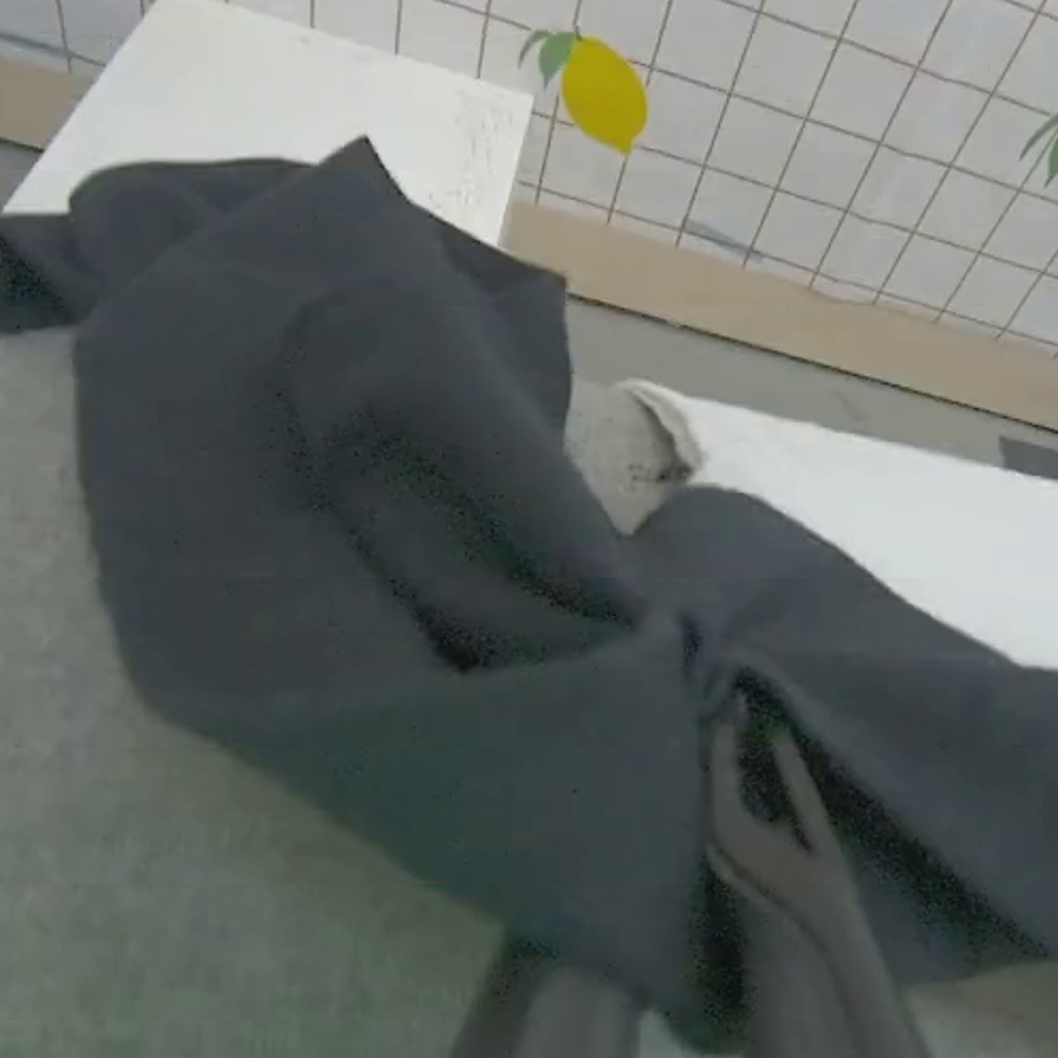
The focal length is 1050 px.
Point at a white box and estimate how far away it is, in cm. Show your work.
Location: (281, 98)
Opposite edges: (80, 98), (528, 130)
Size in the image = √((528 − 80)² + (130 − 98)²) = 449 px
True size ≈ 22.8 cm
Depth = focal length × true size ÷ size in the image = 1050 × 22.8 ÷ 449 = 53.3 cm
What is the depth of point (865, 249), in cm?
68.1
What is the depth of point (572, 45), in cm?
58.7
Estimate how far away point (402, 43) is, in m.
0.592
